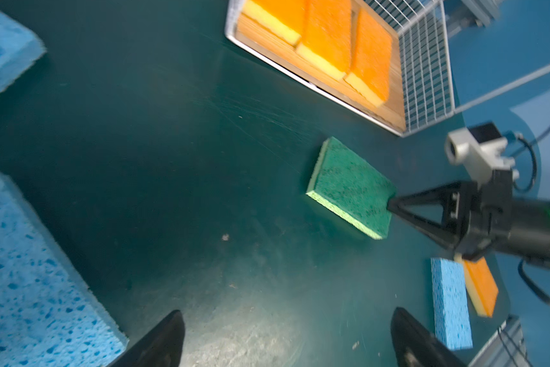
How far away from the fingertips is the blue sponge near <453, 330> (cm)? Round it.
That's about 37cm.
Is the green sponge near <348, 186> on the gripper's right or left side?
Hmm, right.
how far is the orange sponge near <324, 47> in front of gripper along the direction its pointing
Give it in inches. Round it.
9in from the fingertips.
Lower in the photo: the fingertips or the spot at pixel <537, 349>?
In the photo, the spot at pixel <537, 349> appears lower than the fingertips.
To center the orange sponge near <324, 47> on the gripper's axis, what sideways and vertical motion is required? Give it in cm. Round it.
It's 4cm to the right and 11cm up.
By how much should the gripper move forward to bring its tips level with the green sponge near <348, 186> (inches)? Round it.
6in ahead.
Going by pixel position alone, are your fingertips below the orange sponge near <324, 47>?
Yes.
